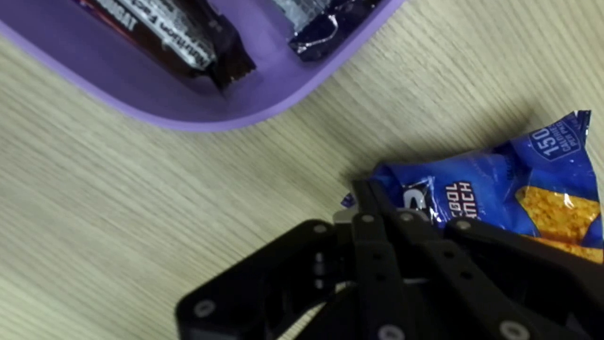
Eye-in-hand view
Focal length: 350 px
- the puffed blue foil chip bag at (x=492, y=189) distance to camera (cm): 15.9
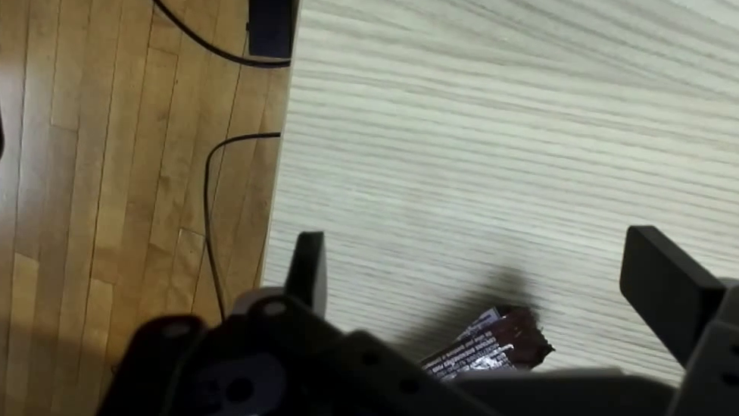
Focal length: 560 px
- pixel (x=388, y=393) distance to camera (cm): 8.5
